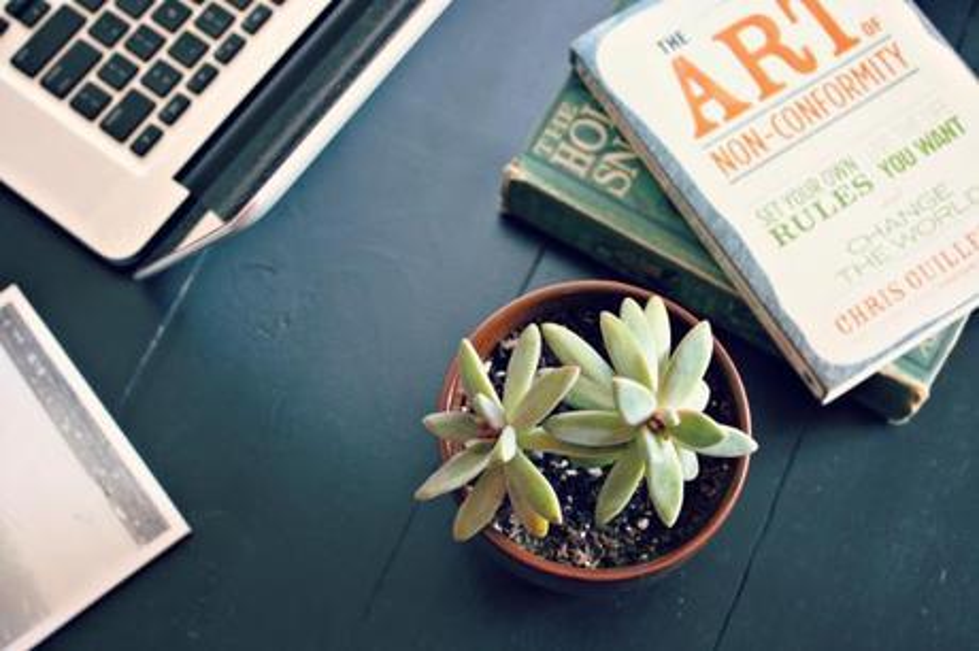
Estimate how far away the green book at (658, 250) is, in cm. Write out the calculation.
Endpoints: (530, 140), (931, 389)
Actual span ≈ 27.1 cm
Span in pixels = sqrt((931 - 530)^2 + (389 - 140)^2) = 472 px
Focal length ≈ 1190 px
Distance from the camera = focal length * actual span / span in pixels = 1190 * 27.1 / 472 = 68.3 cm
